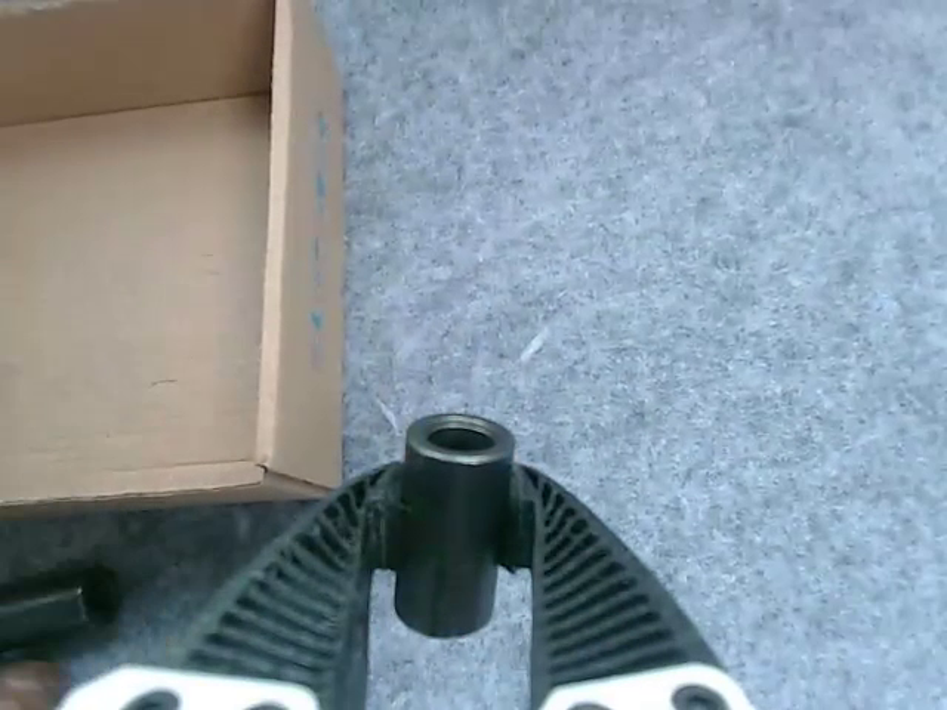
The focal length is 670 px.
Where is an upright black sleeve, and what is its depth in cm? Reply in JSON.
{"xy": [452, 518], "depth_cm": 11.3}
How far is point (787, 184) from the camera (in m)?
0.224
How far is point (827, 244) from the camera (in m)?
0.217
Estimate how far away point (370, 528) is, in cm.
10.8
